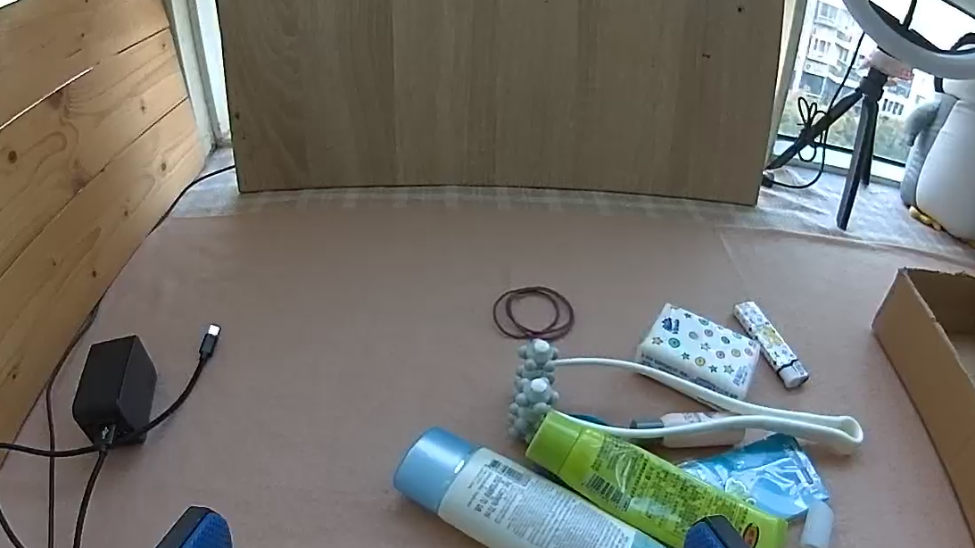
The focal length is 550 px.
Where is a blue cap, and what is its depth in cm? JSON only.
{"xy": [433, 468], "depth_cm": 26.9}
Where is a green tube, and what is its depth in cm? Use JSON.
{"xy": [650, 483], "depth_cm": 26.6}
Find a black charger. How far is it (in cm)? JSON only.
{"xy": [113, 390], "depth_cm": 28.7}
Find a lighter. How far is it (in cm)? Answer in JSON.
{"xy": [772, 342], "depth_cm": 35.6}
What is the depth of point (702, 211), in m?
0.50
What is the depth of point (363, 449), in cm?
31.1
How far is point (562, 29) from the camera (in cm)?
43.3
